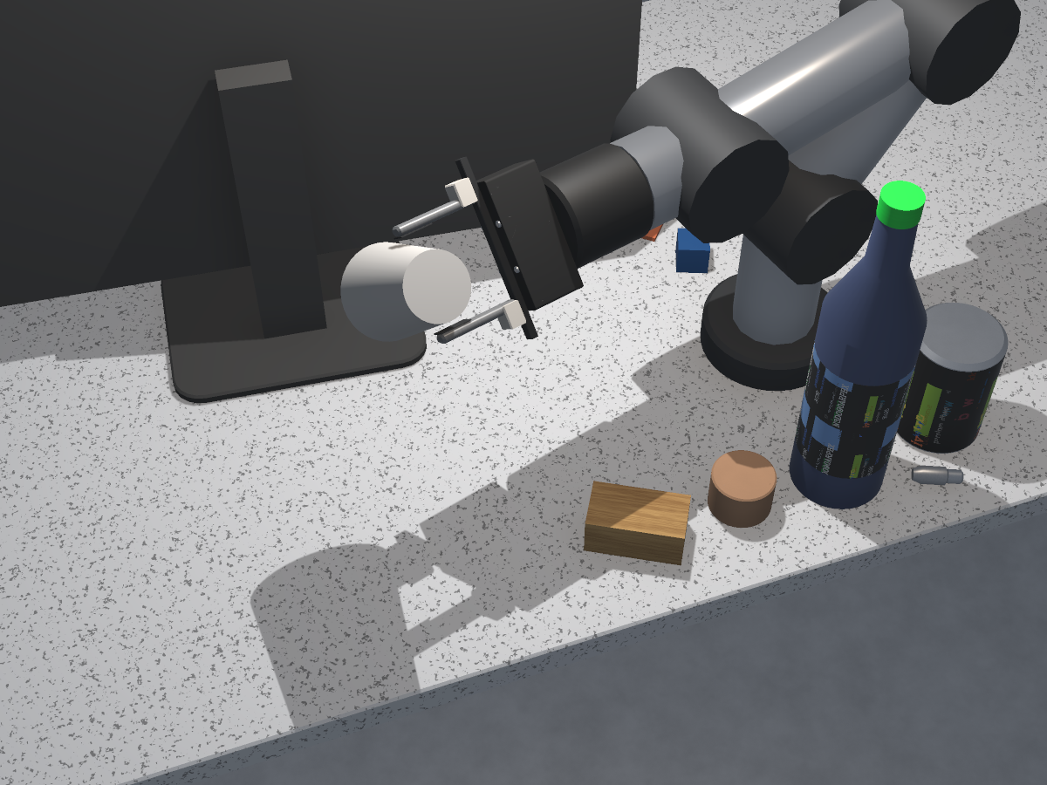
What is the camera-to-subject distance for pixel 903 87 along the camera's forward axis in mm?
1170

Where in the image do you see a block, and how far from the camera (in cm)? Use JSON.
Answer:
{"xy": [636, 522], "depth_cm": 119.7}

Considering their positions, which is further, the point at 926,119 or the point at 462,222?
the point at 926,119

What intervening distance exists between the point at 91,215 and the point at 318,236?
0.188m

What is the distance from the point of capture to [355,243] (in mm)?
1337

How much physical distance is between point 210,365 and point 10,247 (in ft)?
0.630

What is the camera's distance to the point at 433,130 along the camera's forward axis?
126.5cm

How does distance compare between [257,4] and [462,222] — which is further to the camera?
[462,222]

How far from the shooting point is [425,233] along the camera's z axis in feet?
4.421

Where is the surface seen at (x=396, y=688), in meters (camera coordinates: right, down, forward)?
(-0.093, 0.217, 1.143)

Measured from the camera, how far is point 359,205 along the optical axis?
130.6 cm

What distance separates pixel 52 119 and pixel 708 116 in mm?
489

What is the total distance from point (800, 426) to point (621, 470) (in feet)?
0.496

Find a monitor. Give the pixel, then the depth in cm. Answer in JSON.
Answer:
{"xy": [276, 154], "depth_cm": 121.2}

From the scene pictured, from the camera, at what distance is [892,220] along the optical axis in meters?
1.047

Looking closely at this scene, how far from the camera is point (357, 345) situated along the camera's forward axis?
1354 mm

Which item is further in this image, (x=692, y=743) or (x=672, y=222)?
(x=692, y=743)

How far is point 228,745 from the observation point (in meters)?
1.113

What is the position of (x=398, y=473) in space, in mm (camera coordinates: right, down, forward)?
(-102, 66, 1274)
